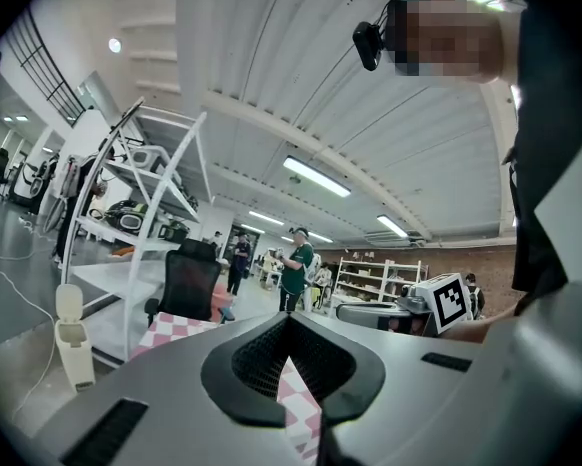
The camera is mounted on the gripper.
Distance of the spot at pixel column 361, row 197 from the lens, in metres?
The spot at pixel column 361, row 197 sits about 2.978 m away.

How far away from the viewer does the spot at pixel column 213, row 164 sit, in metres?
Somewhere near 3.165 m.

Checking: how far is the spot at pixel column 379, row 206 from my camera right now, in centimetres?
306.9 cm from the camera.

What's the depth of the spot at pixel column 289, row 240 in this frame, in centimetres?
The spot at pixel column 289, row 240 sits about 564.4 cm away.

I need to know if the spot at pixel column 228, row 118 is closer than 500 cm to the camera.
Yes.

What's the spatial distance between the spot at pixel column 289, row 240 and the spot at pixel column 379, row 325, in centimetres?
It's about 547.5 cm.

